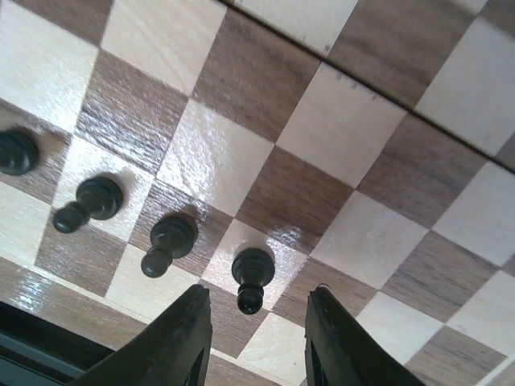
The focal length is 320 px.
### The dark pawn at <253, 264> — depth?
Approximately 4.3 inches.

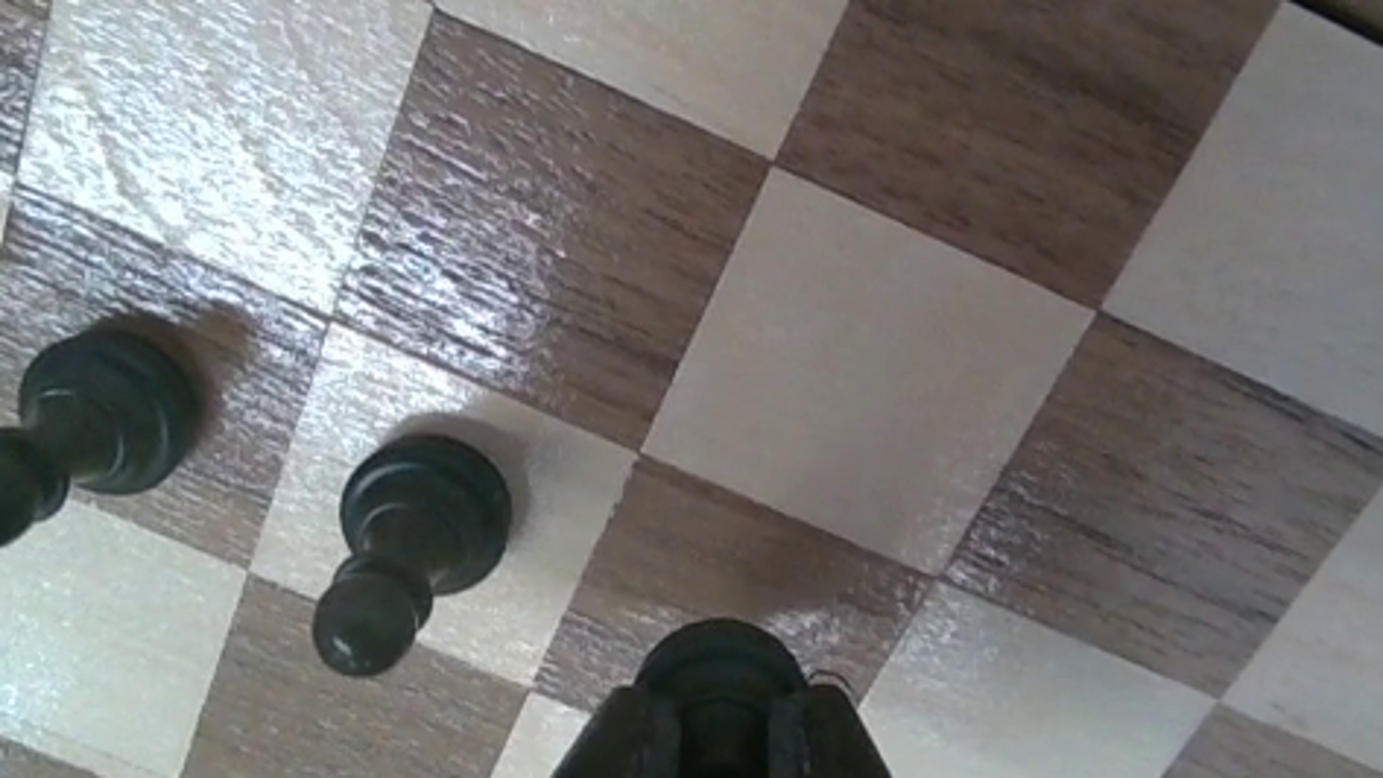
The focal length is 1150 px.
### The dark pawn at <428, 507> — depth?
Approximately 4.0 inches.

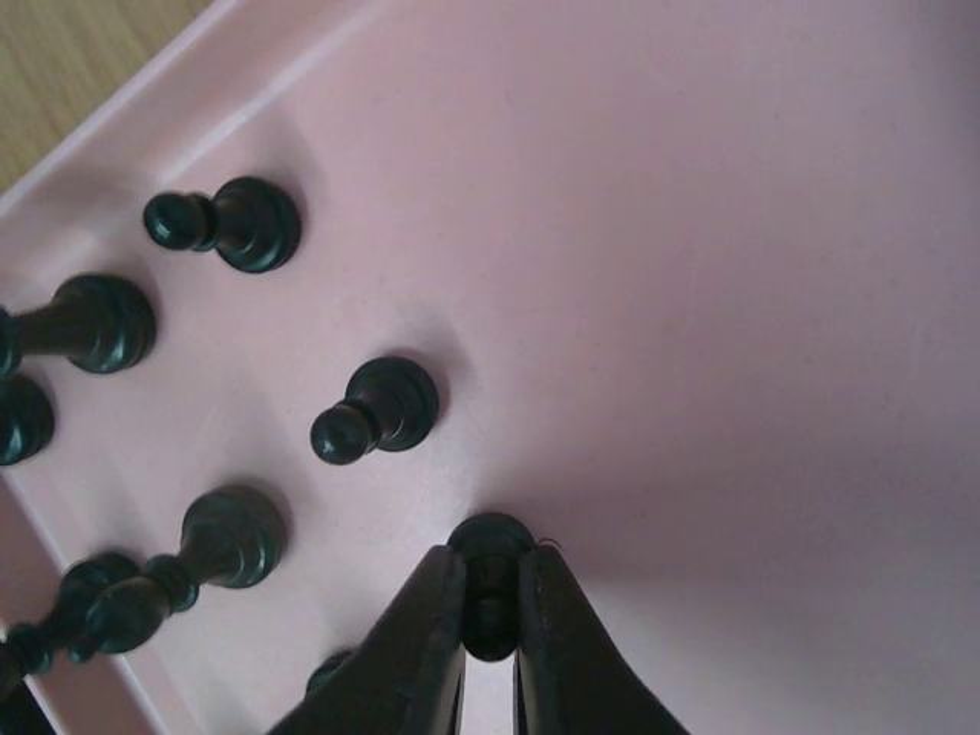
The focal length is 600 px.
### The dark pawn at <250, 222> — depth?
Approximately 3.7 inches.

